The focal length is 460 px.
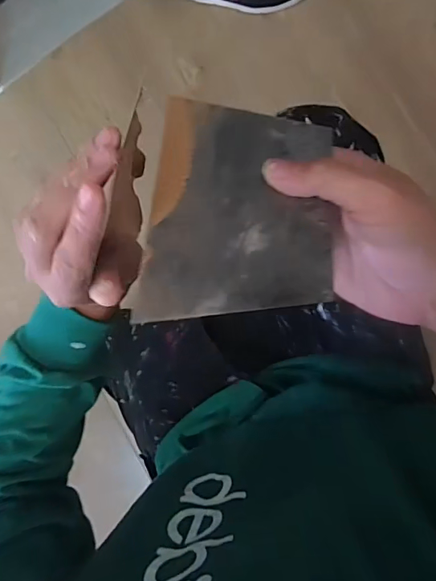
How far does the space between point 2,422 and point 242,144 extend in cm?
29.5

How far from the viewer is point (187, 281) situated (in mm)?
237

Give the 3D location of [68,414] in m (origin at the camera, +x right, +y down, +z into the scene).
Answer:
(-0.128, 0.107, 0.407)

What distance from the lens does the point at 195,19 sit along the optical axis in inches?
36.47

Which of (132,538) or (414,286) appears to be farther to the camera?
(132,538)

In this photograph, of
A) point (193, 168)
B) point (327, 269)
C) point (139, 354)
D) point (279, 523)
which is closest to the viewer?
point (327, 269)

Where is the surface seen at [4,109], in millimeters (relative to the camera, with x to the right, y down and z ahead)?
(-463, -394, 1025)

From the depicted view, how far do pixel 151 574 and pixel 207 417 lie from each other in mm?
282

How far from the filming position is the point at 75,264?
9.62 inches

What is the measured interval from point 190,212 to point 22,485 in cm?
29.7

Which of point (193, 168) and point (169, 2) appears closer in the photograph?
point (193, 168)

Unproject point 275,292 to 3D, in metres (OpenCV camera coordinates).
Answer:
(0.030, 0.001, 0.233)

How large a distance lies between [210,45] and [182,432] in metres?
0.75

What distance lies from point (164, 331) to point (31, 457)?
37.3 cm

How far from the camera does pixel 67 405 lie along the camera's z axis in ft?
1.32

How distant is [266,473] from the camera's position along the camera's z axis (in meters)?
0.46

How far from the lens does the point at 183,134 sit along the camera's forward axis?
0.887 feet

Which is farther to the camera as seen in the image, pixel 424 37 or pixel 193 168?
pixel 424 37

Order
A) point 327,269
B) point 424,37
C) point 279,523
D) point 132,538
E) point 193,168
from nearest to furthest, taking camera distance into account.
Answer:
point 327,269 < point 193,168 < point 279,523 < point 132,538 < point 424,37

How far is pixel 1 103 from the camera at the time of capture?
1026 millimetres

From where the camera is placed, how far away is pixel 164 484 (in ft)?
1.63

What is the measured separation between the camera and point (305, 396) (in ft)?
1.77

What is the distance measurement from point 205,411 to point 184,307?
44.1 centimetres
